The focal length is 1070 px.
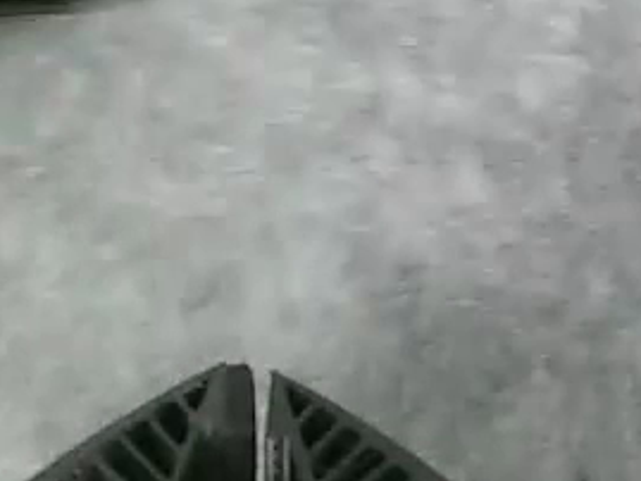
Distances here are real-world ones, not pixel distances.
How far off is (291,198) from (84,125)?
0.145ft

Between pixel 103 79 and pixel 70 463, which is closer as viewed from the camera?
pixel 70 463

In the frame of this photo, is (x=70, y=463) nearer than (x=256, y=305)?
Yes

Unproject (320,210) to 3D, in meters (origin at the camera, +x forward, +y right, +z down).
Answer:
(0.208, 0.000, -0.006)

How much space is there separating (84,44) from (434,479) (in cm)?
14.0

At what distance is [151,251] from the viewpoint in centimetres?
20.4

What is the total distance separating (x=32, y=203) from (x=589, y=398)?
111mm

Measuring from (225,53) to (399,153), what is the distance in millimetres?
42

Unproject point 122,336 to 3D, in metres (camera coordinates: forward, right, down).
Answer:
(0.199, -0.037, 0.018)

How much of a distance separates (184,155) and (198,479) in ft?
0.334

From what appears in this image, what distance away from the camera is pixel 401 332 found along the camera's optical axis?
0.655 feet

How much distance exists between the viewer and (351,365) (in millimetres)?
198

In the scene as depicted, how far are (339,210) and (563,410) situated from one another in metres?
0.056

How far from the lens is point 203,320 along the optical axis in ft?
0.657

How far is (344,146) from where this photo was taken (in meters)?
0.212

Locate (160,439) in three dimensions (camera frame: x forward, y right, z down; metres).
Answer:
(0.118, -0.018, 0.022)

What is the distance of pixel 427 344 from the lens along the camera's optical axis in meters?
0.199

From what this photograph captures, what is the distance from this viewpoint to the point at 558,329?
20.0 centimetres

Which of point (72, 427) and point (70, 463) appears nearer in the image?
point (70, 463)

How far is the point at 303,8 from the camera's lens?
22.3 cm

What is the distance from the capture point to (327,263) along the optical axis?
204 millimetres
